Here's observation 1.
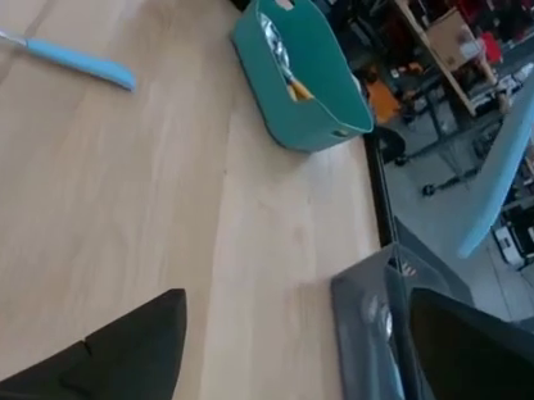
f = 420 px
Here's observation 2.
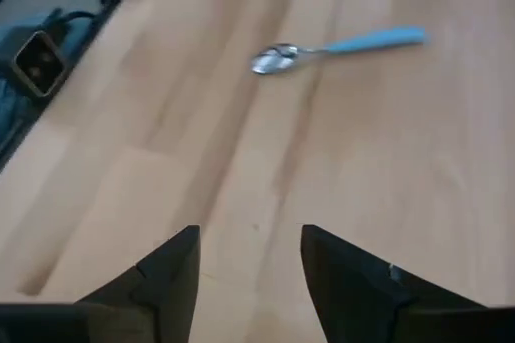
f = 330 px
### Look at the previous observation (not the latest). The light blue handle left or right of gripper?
left

